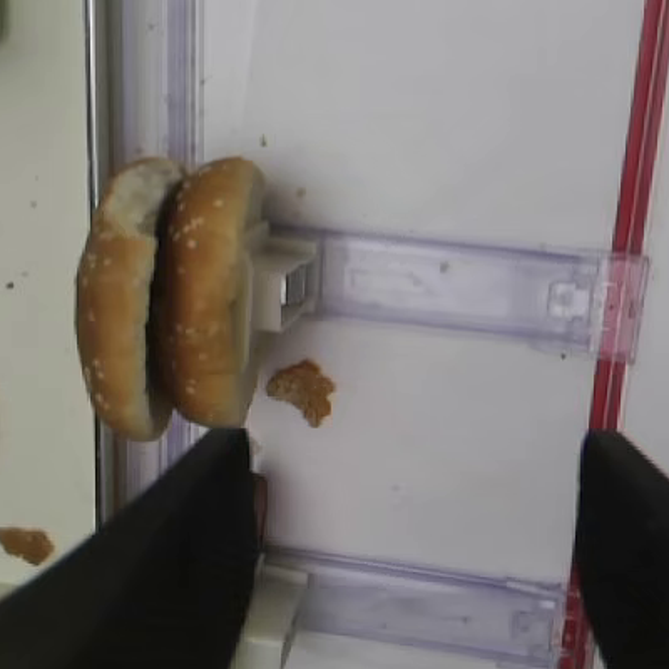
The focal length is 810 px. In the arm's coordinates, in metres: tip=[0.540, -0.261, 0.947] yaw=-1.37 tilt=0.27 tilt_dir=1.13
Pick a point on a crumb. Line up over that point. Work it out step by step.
Crumb: pixel (300, 385)
Spot straight below the gripper: (519, 255)
Gap right in the picture ≈ -0.081 m
Gap up in the picture ≈ -0.054 m
Picture right, in the arm's axes = (cos(yaw), sin(yaw)) = (cos(-1.37), sin(-1.37)) = (0.199, -0.980)
Picture up, in the arm's axes = (-sin(yaw), cos(yaw)) = (0.980, 0.199)
Move = gap right * picture right + gap up * picture up = -0.081 * (0.199, -0.980) + (-0.054) * (0.980, 0.199) = (-0.069, 0.069) m
Target = tip + move = (0.540, -0.261) + (-0.069, 0.069) = (0.471, -0.192) m
Distance to move = sqrt((-0.069)^2 + 0.069^2) = 0.098 m
Lined up before the move (within 0.02 m)? 0.098 >= 0.02, so no
